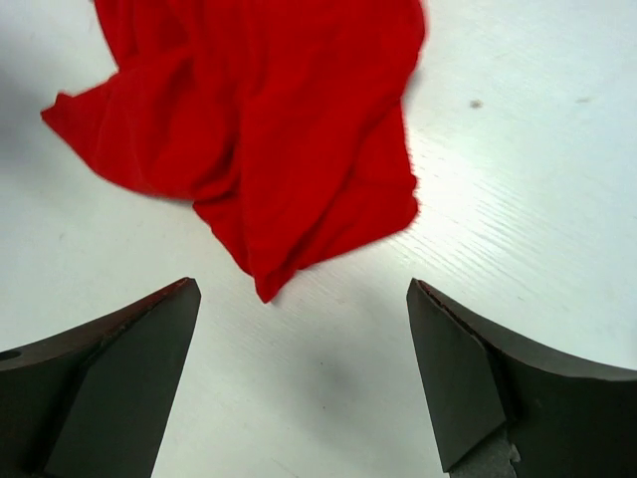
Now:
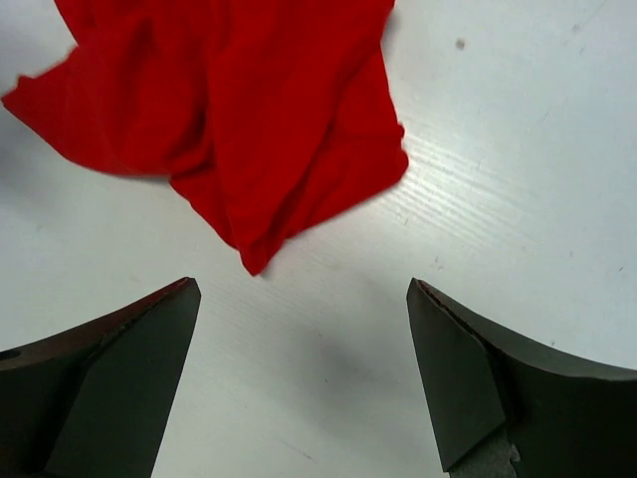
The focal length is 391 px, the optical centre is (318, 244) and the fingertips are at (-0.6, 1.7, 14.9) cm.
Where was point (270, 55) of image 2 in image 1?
[300, 102]
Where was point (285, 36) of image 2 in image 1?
[315, 86]
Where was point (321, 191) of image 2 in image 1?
[336, 230]
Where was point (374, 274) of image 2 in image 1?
[378, 308]
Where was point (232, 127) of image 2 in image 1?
[260, 166]
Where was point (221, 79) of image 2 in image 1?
[254, 121]
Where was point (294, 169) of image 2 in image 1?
[313, 208]
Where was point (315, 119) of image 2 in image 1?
[336, 163]
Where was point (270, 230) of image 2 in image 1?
[285, 260]
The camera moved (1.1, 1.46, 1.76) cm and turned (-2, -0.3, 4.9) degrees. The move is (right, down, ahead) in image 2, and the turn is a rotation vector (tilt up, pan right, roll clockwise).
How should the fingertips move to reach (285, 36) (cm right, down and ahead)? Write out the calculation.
Match in image 1: (315, 86)
Lens distortion: small
With the camera's turn undone = (315, 86) rotated by (2, 0.3, -4.9) degrees = (303, 71)
Disparity in y = 71 - 36 = 35 px
Pixels from centre = 71 - 244 = -173 px
Depth = (focal length × move down - pixels from centre × move ahead) / disparity = (391 × 1.46 - (-173) × 1.76) / 35 = (570.86 - (-304.48)) / 35 = 875.34 / 35 = 25.0 cm
Right of the camera ≈ -2.2 cm
Down from the camera ≈ -13.5 cm
From the fingertips = (right, down, depth) - fingertips = (-2.2, -13.5, 25.0) - (-0.6, 1.7, 14.9) = (-1.6, -15.2, 10.1) cm
Is that point where the fingertips would close? no
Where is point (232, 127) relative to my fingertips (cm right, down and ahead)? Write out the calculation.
Match in image 1: (260, 166)
Lens distortion: small
With the camera's turn undone = (260, 166) rotated by (2, 0.3, -4.9) degrees = (255, 157)
Disparity in y = 157 - 127 = 30 px
Pixels from centre = 157 - 244 = -87 px
Depth = (focal length × move down - pixels from centre × move ahead) / disparity = (391 × 1.46 - (-87) × 1.76) / 30 = (570.86 - (-153.12)) / 30 = 723.98 / 30 = 24.1 cm
Right of the camera = (x - centre x) × depth / focal length = (232 - 318) × 24.1 / 391 = -5.3 cm
Down from the camera = (y - centre y) × depth / focal length = (127 - 244) × 24.1 / 391 = -7.2 cm
From the fingertips = (right, down, depth) - fingertips = (-5.3, -7.2, 24.1) - (-0.6, 1.7, 14.9) = (-4.7, -8.9, 9.2) cm
Is that point where the fingertips would close? no
